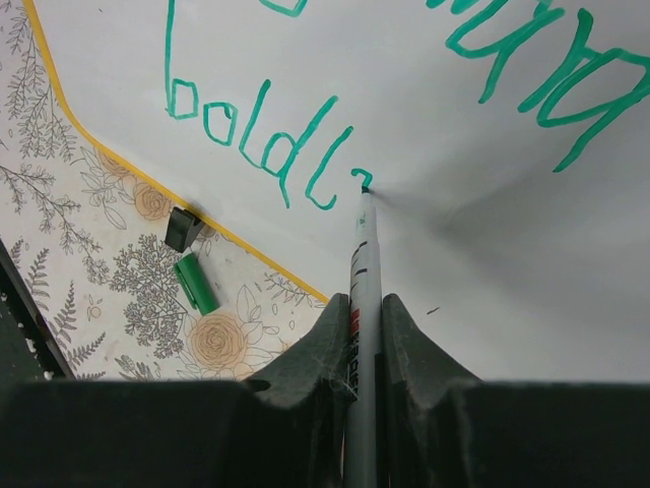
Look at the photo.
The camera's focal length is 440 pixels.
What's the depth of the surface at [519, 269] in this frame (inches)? 6.4
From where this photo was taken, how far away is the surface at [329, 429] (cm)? 7.3
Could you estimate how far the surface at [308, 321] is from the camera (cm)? 29.6
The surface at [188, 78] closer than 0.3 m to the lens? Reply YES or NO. YES
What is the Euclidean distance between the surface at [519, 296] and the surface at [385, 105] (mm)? 92
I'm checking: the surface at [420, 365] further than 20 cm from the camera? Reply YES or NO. NO
